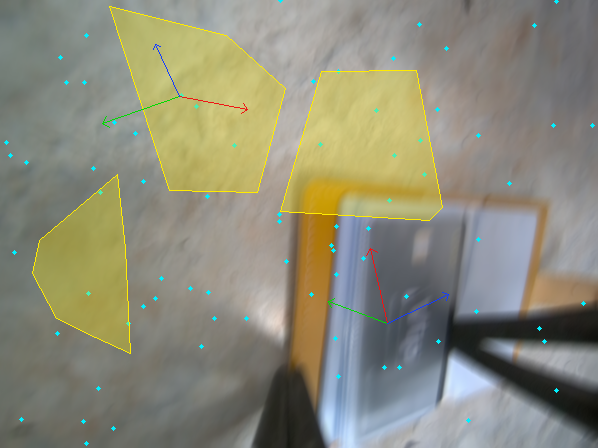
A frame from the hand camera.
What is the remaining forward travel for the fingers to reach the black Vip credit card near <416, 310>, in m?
0.016
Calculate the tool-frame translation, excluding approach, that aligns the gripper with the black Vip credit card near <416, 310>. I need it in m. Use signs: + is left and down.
-0.051, -0.016
